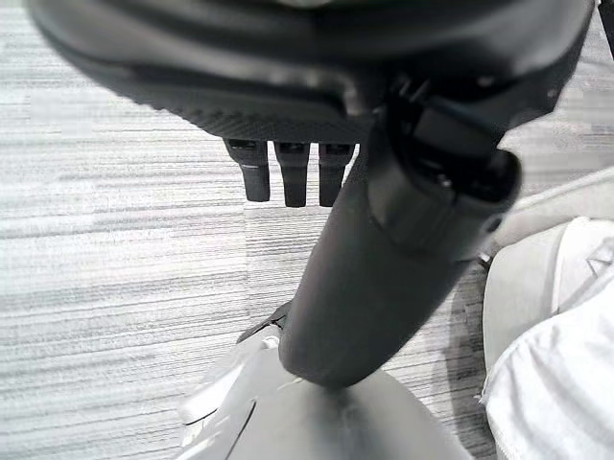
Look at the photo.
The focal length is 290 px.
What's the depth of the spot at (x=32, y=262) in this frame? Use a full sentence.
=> Relative to the camera, the spot at (x=32, y=262) sits at a depth of 53.5 centimetres.
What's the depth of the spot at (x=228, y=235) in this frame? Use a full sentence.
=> Relative to the camera, the spot at (x=228, y=235) sits at a depth of 60.1 centimetres.
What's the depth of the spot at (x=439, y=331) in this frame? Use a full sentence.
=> Relative to the camera, the spot at (x=439, y=331) sits at a depth of 61.9 centimetres.
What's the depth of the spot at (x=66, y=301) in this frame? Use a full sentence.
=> Relative to the camera, the spot at (x=66, y=301) sits at a depth of 53.6 centimetres.
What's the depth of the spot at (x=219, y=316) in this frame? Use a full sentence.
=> Relative to the camera, the spot at (x=219, y=316) sits at a depth of 57.7 centimetres.
